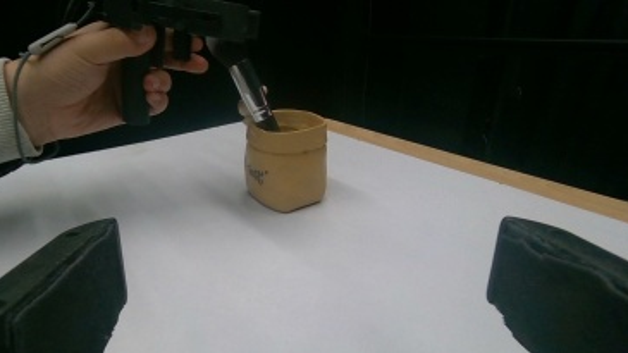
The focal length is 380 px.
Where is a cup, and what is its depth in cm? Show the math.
Pixel: (286, 155)
Edges: (245, 161), (326, 161)
Span in the image = 326 − 245 = 81 px
True span ≈ 7.5 cm
Distance = focal length × true span ÷ span in the image = 380 × 7.5 ÷ 81 = 35.2 cm
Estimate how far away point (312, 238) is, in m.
0.308
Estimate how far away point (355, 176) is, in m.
0.417
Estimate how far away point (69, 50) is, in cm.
27.2
